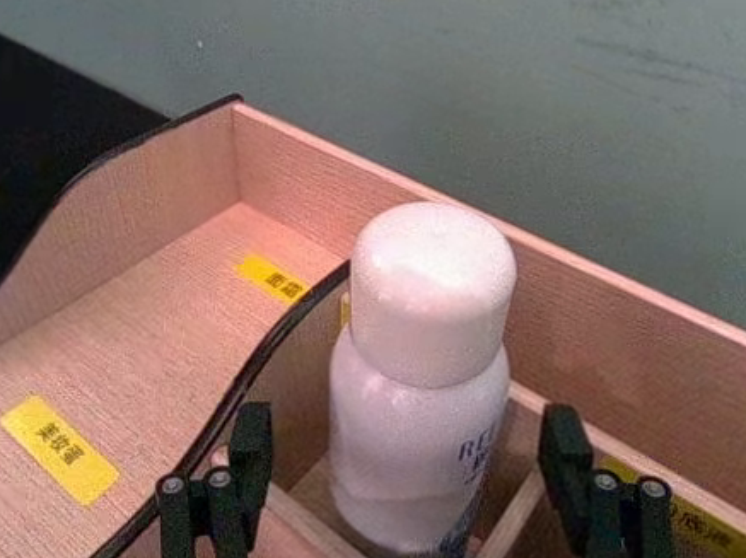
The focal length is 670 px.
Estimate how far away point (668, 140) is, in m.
0.32
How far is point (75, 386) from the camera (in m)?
0.24
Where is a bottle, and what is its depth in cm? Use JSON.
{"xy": [420, 367], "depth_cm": 14.1}
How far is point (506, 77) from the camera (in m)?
0.35
